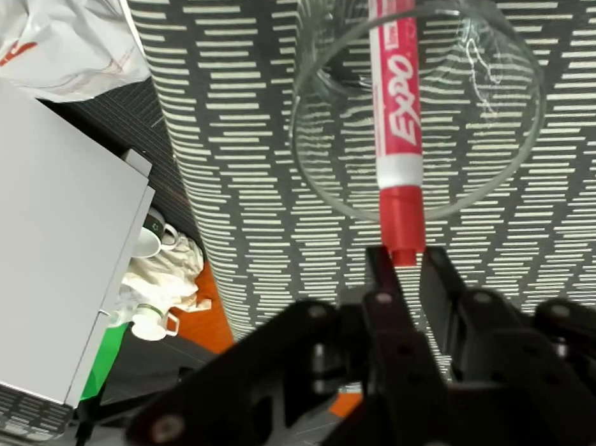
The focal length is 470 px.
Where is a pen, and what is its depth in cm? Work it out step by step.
Pixel: (400, 111)
Opposite edges: (376, 143), (421, 141)
Apparent size = sqrt((421 - 376)^2 + (143 - 141)^2) = 45 px
Actual size ≈ 1.7 cm
Distance from the camera = focal length * actual size / apparent size = 470 * 1.7 / 45 = 17.8 cm
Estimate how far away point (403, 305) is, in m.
0.12
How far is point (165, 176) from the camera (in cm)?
96.8
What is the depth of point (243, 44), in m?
0.22
